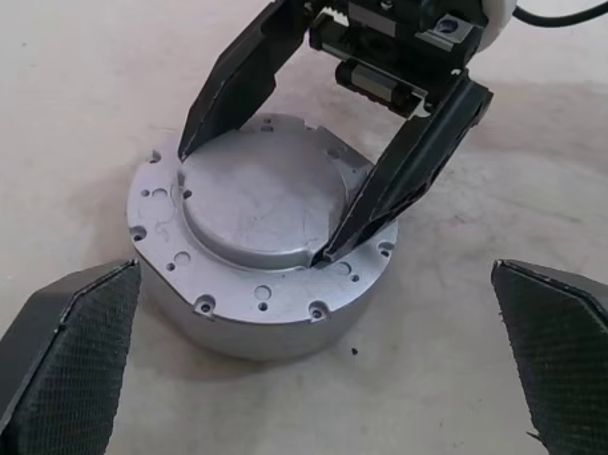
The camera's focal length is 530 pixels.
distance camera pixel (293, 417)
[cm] Approximately 16.4 cm.
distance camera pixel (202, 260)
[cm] Approximately 16.4 cm.
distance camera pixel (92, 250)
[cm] Approximately 18.5 cm.
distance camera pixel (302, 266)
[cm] Approximately 16.6 cm.
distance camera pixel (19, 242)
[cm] Approximately 18.5 cm.
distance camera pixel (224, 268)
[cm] Approximately 16.3 cm.
